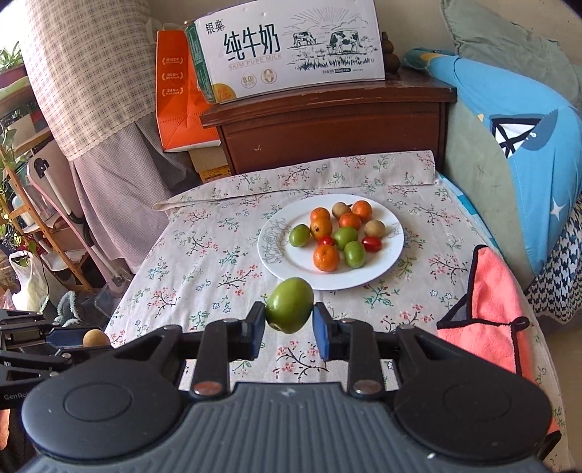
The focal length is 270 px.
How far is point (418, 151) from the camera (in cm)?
46.7
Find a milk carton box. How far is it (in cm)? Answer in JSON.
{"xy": [259, 46], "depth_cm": 41.8}
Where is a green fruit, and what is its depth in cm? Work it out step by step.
Pixel: (290, 304)
Opposite edges: (273, 328), (307, 282)
Size in pixels = sqrt((307 - 273)**2 + (328 - 282)**2) = 57 px
Actual size ~ 3.0 cm
Distance from the camera = focal length * actual size / size in pixels = 270 * 3.0 / 57 = 14.2 cm
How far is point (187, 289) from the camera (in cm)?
36.8
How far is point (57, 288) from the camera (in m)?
0.787
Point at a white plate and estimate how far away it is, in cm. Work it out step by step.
Pixel: (283, 260)
Opposite edges: (257, 242), (403, 242)
Size in pixels = 403 - 257 = 146 px
Actual size ~ 20.4 cm
Distance from the camera = focal length * actual size / size in pixels = 270 * 20.4 / 146 = 37.7 cm
